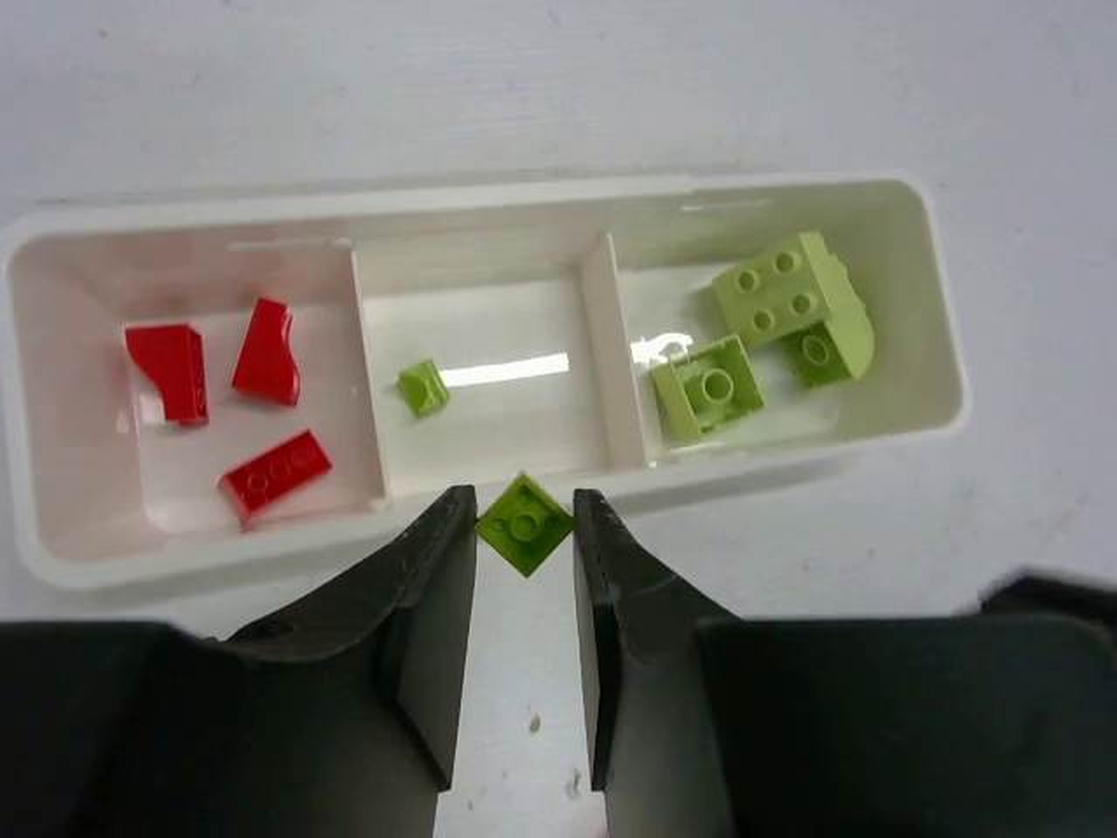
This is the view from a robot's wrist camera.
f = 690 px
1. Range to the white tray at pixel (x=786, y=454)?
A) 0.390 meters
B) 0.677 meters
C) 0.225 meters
C)
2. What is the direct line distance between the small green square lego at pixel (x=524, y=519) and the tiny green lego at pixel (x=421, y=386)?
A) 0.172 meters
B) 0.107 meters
B)
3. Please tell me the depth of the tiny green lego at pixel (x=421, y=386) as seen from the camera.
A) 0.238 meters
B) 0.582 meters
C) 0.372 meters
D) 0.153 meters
A)
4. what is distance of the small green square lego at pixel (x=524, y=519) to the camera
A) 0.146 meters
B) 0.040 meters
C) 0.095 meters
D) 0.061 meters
A)
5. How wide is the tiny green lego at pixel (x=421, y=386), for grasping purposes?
0.017 meters
